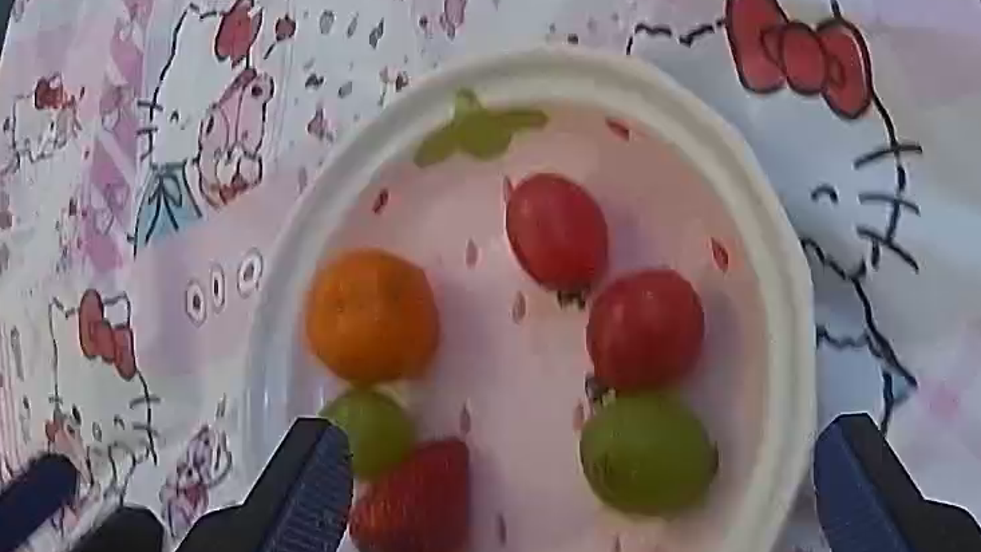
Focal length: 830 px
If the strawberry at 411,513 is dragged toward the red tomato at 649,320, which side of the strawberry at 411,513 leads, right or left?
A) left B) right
B)
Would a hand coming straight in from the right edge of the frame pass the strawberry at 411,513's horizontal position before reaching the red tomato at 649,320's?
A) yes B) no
B)
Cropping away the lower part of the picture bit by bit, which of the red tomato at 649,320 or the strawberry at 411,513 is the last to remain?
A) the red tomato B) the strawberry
A)
